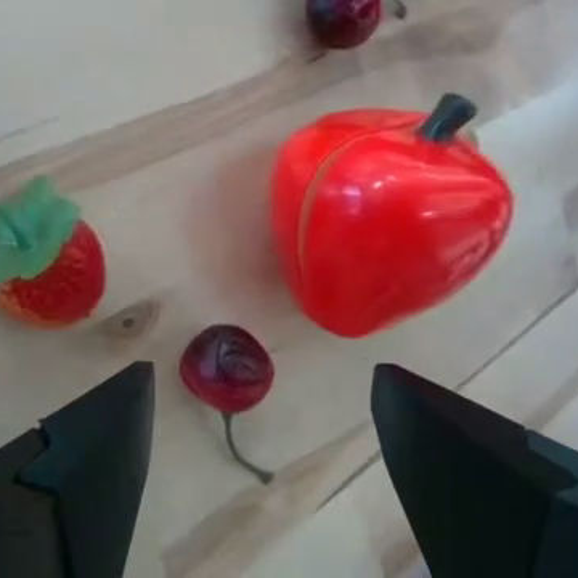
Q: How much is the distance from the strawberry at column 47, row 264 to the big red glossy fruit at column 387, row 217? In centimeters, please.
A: 7.5
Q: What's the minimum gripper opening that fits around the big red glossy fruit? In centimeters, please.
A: 5.6
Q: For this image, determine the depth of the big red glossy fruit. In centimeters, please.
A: 11.5
